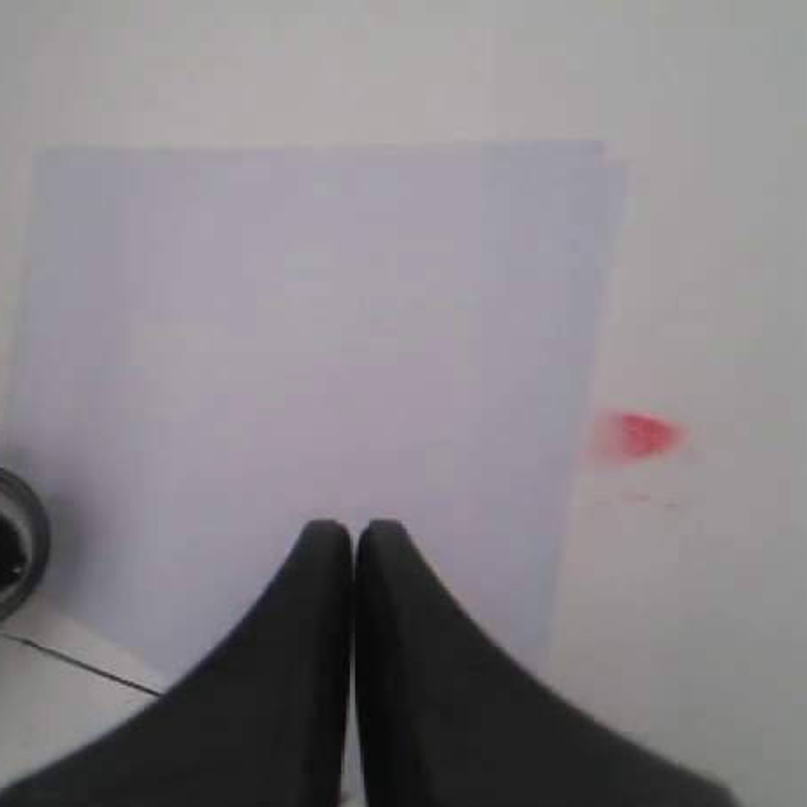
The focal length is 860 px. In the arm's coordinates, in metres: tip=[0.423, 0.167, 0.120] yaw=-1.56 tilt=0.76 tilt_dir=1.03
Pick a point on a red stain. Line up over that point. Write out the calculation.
Red stain: pixel (635, 435)
Spot straight below the gripper: (663, 527)
Error right in the image ≈ -0.008 m
Error up in the image ≈ 0.024 m
Image right, in the arm's axes = (cos(yaw), sin(yaw)) = (cos(-1.56), sin(-1.56)) = (0.011, -1.000)
Image up, in the arm's axes = (-sin(yaw), cos(yaw)) = (1.000, 0.011)
Move = error right · image right + error up · image up = -0.008 · (0.011, -1.000) + 0.024 · (1.000, 0.011) = (0.024, 0.008) m
Goal = tip + move = (0.423, 0.167) + (0.024, 0.008) = (0.447, 0.175) m
Length of the move = √(0.024² + 0.008²) = 0.025 m
Already lined up (within 0.02 m)? 0.025 ≥ 0.02, so no
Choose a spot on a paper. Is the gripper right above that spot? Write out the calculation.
Paper: pixel (305, 334)
Spot straight below the gripper: (663, 527)
Error right in the image ≈ -0.126 m
Error up in the image ≈ 0.054 m
Image right, in the arm's axes = (cos(yaw), sin(yaw)) = (cos(-1.56), sin(-1.56)) = (0.011, -1.000)
Image up, in the arm's axes = (-sin(yaw), cos(yaw)) = (1.000, 0.011)
Move = error right · image right + error up · image up = -0.126 · (0.011, -1.000) + 0.054 · (1.000, 0.011) = (0.053, 0.127) m
Goal = tip + move = (0.423, 0.167) + (0.053, 0.127) = (0.476, 0.294) m
Length of the move = √(0.053² + 0.127²) = 0.138 m
Lined up (within 0.02 m)? 0.138 ≥ 0.02, so no
